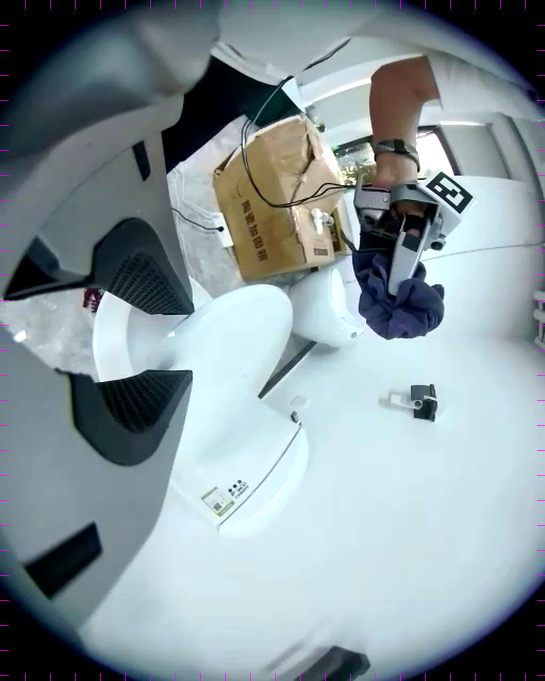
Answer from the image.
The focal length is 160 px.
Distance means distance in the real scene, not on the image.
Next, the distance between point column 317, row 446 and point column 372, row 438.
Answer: 25.6 cm
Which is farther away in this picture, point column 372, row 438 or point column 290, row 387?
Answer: point column 290, row 387
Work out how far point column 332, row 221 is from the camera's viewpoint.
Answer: 90.6 cm
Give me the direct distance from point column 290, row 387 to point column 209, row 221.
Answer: 118.9 cm
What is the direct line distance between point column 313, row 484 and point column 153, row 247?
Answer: 76.9 cm
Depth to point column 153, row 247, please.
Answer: 5.3 cm
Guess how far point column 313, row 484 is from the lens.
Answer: 49.5 cm
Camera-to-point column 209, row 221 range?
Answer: 75.1 cm
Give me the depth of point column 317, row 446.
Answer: 65.6 cm
